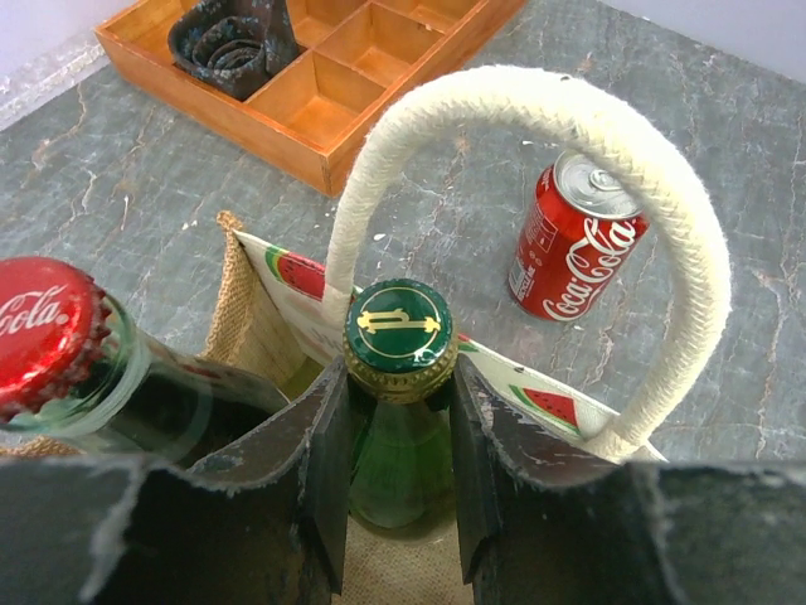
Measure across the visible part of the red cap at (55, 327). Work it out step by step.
Actual size ≈ 2.3 cm
Edges: (55, 260), (55, 397)
Size in pixels = 397 - 260 = 137 px
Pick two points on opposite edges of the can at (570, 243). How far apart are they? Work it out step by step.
Actual size ≈ 6.1 cm
Edges: (529, 214), (613, 275)
Size in pixels = √((613 - 529)² + (275 - 214)²) = 104 px
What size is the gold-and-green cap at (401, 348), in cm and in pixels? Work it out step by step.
Actual size ≈ 2.9 cm
Edges: (401, 279), (401, 402)
Size in pixels = 402 - 279 = 123 px
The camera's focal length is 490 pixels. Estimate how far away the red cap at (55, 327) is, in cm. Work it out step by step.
Distance = focal length × actual size / size in pixels = 490 × 2.3 / 137 = 8.2 cm
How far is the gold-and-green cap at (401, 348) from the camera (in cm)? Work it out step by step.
Distance = focal length × actual size / size in pixels = 490 × 2.9 / 123 = 11.6 cm
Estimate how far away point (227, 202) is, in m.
0.393
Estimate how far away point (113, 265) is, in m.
0.364
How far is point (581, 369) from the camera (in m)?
0.330
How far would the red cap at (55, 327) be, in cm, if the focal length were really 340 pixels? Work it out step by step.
Distance = focal length × actual size / size in pixels = 340 × 2.3 / 137 = 5.7 cm
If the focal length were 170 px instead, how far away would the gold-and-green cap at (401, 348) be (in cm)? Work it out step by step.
Distance = focal length × actual size / size in pixels = 170 × 2.9 / 123 = 4.0 cm
